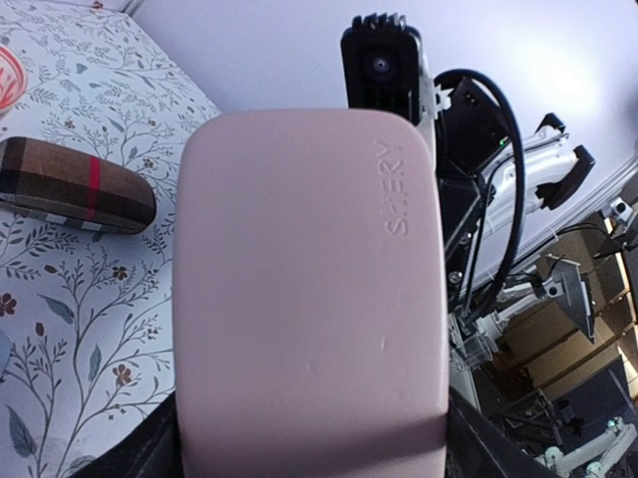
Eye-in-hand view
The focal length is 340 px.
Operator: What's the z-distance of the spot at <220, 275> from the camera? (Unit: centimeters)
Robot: 7.5 cm
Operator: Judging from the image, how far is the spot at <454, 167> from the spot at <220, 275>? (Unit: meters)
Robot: 0.205 m
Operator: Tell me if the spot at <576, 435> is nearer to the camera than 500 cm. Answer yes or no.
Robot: Yes
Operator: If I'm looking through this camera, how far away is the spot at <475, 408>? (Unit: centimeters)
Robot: 7.4 cm
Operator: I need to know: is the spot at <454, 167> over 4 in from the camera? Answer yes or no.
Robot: Yes
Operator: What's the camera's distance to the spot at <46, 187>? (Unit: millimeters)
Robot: 194 mm
